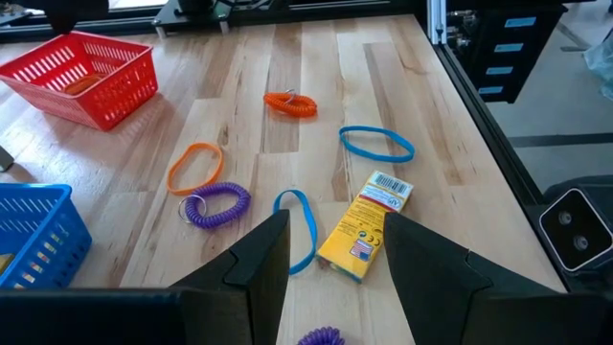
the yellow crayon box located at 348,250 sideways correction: Right 1.8 cm.
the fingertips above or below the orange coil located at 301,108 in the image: Below.
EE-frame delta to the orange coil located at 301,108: Left 1.9 cm; up 0.7 cm; forward 24.8 cm.
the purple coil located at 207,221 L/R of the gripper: Left.
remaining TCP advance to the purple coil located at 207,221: 12.6 cm.
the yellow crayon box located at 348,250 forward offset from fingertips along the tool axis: 9.2 cm.
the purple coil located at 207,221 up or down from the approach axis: Down.
